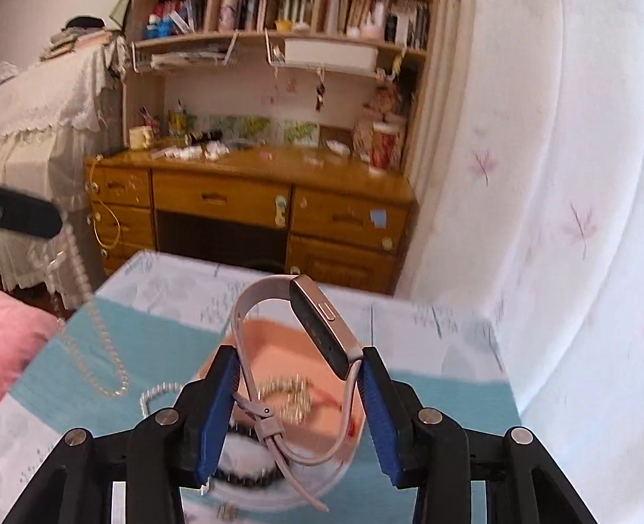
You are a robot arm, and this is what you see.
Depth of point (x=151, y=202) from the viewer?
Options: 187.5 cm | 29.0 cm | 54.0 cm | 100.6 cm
100.6 cm
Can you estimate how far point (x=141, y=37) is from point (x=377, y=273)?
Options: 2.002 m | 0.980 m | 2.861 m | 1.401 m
1.401 m
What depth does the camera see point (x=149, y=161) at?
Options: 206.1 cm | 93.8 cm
93.8 cm
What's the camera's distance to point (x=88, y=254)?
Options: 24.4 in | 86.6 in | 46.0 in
46.0 in
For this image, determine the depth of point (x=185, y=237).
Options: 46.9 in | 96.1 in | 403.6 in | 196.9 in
46.9 in
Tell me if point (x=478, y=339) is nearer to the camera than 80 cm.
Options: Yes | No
Yes
